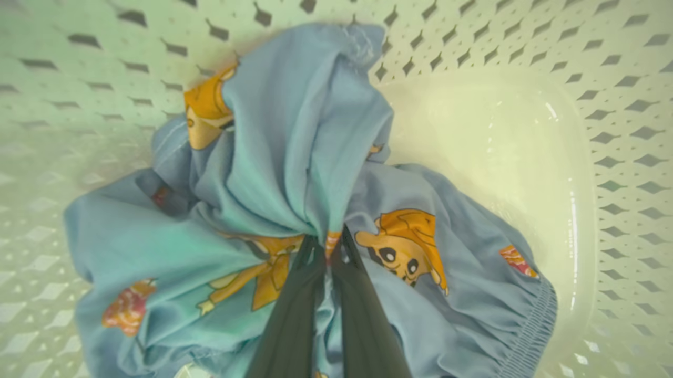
What distance separates the point at (476,359) from the camera? Round it. Spell it out. Answer: eleven centimetres
quick check: the point at (568,330) or the point at (613,196) closer to cam? Answer: the point at (613,196)
In this photo, does the point at (510,165) lie less than 8 centimetres from the point the shot was taken from? Answer: no
Quick one: the point at (508,178) nearer the lens than the point at (471,327)? Answer: no
Please tell me the depth of the point at (447,239) as seen from the camera. Round it. Spell it out. Answer: twelve centimetres
How far do you reckon the point at (471,327) is from the point at (447,239)? Round it. Spell it out. Answer: four centimetres
